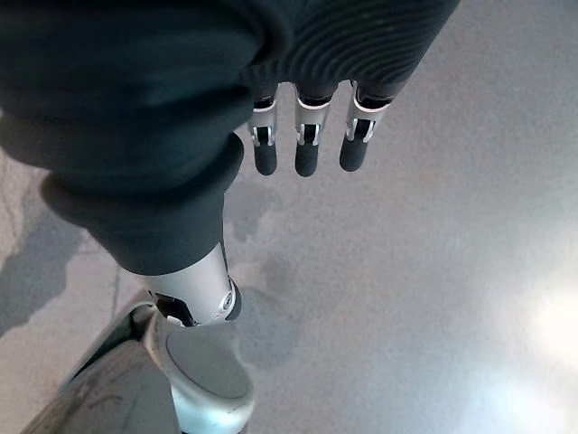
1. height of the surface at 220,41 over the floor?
0.450 metres
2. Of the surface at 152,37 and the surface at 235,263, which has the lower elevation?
the surface at 235,263
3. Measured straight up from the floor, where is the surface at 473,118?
0.000 metres
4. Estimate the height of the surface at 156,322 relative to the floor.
0.295 metres
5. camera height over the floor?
0.506 metres
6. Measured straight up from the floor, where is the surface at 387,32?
0.437 metres
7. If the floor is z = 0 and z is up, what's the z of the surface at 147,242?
0.415 metres
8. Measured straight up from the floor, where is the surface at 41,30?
0.458 metres
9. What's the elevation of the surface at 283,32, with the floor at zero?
0.446 metres
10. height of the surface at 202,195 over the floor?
0.426 metres
